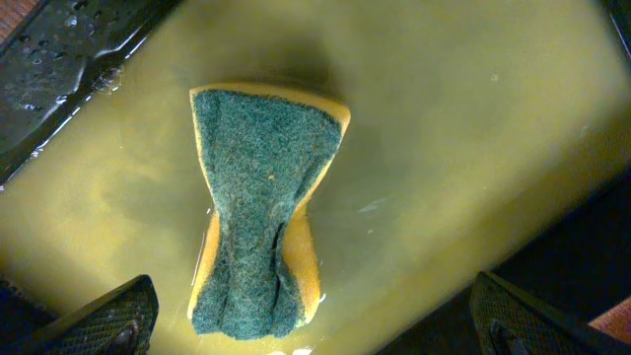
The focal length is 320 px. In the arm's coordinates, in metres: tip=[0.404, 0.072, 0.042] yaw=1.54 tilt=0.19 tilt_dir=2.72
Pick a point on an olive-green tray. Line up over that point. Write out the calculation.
Olive-green tray: pixel (463, 117)
Going straight down, the gripper lands at: (307, 233)
Gap right in the image ≈ 0.066 m
Gap up in the image ≈ 0.047 m
Image right, in the arm's axes = (cos(yaw), sin(yaw)) = (cos(1.54), sin(1.54)) = (0.031, 1.000)
Image up, in the arm's axes = (-sin(yaw), cos(yaw)) = (-1.000, 0.031)
Move = gap right · image right + gap up · image up = 0.066 · (0.031, 1.000) + 0.047 · (-1.000, 0.031) = (-0.045, 0.067) m
Goal = tip + move = (0.404, 0.072) + (-0.045, 0.067) = (0.359, 0.139) m
Distance to move = √((-0.045)² + 0.067²) = 0.081 m
Already lined up (within 0.02 m)? 0.081 ≥ 0.02, so no
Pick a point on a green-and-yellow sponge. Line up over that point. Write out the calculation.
Green-and-yellow sponge: pixel (258, 213)
Going straight down, the gripper lands at: (307, 233)
Gap right in the image ≈ -0.018 m
Gap up in the image ≈ 0.016 m
Image right, in the arm's axes = (cos(yaw), sin(yaw)) = (cos(1.54), sin(1.54)) = (0.031, 1.000)
Image up, in the arm's axes = (-sin(yaw), cos(yaw)) = (-1.000, 0.031)
Move = gap right · image right + gap up · image up = -0.018 · (0.031, 1.000) + 0.016 · (-1.000, 0.031) = (-0.017, -0.018) m
Goal = tip + move = (0.404, 0.072) + (-0.017, -0.018) = (0.387, 0.054) m
Distance to move = √((-0.017)² + (-0.018)²) = 0.025 m
Already lined up (within 0.02 m)? 0.025 ≥ 0.02, so no
